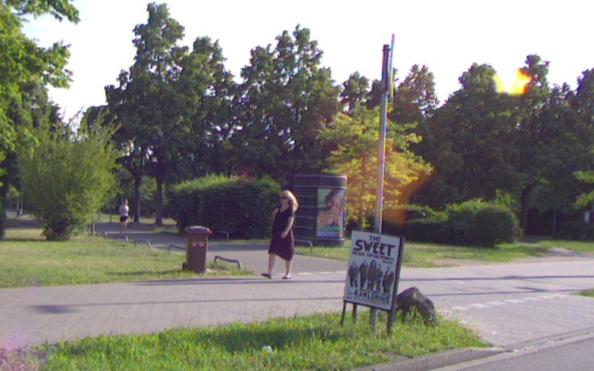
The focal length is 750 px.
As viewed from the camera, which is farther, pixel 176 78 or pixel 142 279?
pixel 176 78

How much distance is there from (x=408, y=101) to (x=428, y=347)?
49419 mm

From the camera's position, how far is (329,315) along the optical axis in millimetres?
10244

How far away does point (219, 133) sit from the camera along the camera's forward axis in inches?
2275

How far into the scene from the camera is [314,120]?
50.3 m

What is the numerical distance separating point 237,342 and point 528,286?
10606mm

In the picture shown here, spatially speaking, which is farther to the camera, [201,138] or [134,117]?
[201,138]

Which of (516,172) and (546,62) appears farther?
(546,62)

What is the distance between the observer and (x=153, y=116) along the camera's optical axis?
4484 centimetres

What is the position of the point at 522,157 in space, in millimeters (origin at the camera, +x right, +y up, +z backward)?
(15511, 1871, -58495)

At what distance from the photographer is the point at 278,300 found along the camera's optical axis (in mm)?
11497

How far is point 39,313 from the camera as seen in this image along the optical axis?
8.55 meters

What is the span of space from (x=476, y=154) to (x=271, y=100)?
15.8 meters

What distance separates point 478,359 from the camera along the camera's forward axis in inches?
351

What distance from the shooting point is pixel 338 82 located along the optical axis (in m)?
59.5

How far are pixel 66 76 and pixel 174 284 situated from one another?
4.06 meters

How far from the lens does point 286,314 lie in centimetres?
988

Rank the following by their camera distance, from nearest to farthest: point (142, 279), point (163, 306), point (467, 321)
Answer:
point (163, 306) → point (467, 321) → point (142, 279)

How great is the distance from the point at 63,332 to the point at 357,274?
3729 millimetres

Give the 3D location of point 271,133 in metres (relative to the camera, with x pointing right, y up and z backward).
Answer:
(-1.84, 3.40, -52.14)

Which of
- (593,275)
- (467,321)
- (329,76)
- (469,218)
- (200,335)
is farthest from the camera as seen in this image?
(329,76)

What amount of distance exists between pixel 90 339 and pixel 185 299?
3968 millimetres

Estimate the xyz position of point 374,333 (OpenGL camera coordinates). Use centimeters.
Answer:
(86, -166, -902)
